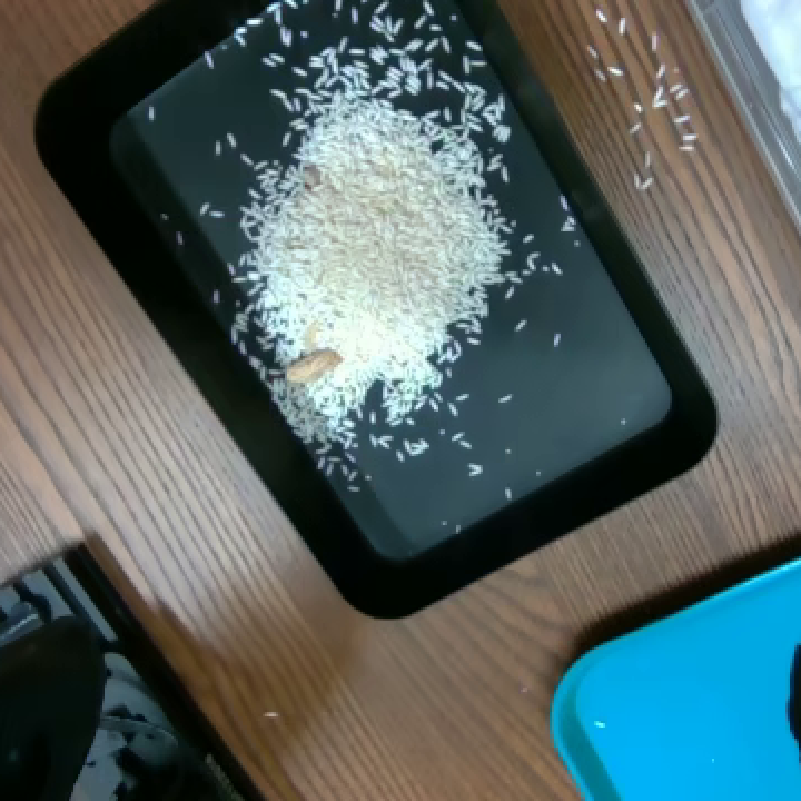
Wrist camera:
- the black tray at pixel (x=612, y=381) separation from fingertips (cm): 26.0
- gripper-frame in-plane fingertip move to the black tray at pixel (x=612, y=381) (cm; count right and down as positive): [7.6, 6.8]
